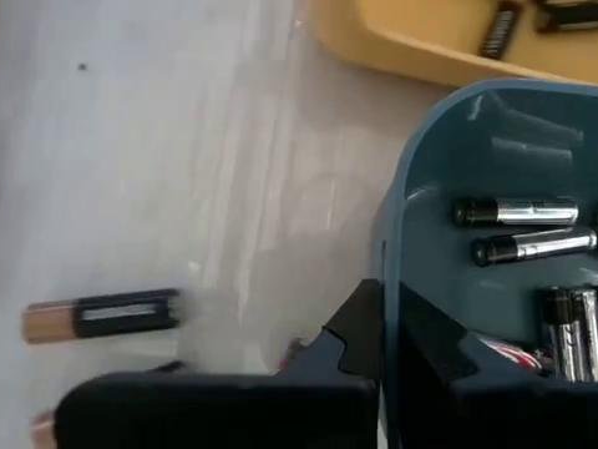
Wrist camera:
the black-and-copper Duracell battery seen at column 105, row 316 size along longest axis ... 0.048 m.
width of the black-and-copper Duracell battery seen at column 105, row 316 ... 0.013 m.
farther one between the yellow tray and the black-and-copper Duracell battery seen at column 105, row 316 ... The yellow tray.
